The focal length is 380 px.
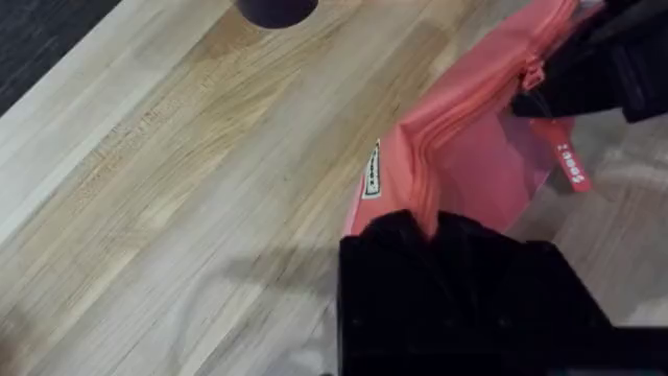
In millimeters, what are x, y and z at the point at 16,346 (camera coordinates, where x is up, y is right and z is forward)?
(-111, -226, 272)

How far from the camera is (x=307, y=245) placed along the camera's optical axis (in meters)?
0.28

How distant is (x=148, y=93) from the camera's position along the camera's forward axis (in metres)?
0.32

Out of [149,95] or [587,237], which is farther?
[149,95]

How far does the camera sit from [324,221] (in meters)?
0.28

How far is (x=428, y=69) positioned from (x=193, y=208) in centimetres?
21.5

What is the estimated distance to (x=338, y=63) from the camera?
313 mm

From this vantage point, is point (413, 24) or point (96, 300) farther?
point (413, 24)

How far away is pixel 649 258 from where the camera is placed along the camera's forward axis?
0.848 ft

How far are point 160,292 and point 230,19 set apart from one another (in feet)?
0.77

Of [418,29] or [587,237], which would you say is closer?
[587,237]

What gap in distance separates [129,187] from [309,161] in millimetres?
142

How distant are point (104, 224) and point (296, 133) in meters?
0.16

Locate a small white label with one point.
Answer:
[372,170]

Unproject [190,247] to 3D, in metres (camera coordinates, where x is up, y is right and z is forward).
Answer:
(-0.041, -0.104, 0.282)

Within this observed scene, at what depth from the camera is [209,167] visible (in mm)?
297

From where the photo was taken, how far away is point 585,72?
0.511ft

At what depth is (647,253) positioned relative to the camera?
259mm
